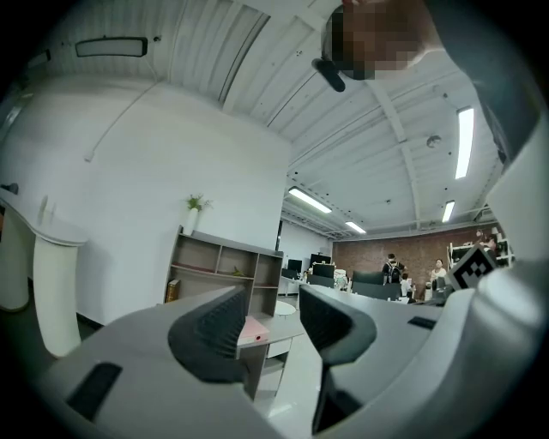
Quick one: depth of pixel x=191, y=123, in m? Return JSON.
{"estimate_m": 0.963}

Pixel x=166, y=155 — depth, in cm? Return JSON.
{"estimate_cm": 82.6}

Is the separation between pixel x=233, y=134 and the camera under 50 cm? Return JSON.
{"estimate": false}

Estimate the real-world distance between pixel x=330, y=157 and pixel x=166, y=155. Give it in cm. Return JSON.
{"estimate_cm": 215.1}

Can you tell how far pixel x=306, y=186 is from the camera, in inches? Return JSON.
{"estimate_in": 109.2}

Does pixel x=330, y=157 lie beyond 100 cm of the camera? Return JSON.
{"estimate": true}

